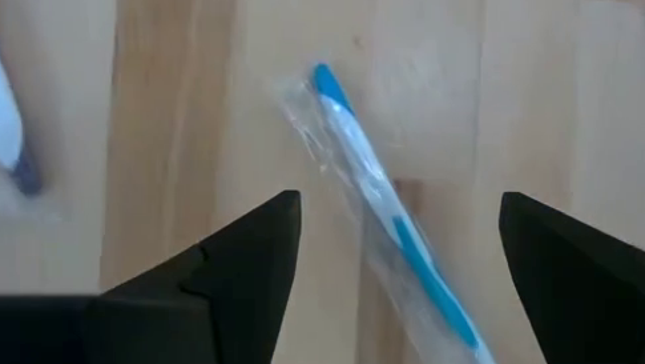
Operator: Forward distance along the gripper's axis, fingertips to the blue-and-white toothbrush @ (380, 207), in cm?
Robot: 4.6 cm.
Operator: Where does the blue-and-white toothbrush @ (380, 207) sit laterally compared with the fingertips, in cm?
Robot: Left by 0.3 cm.
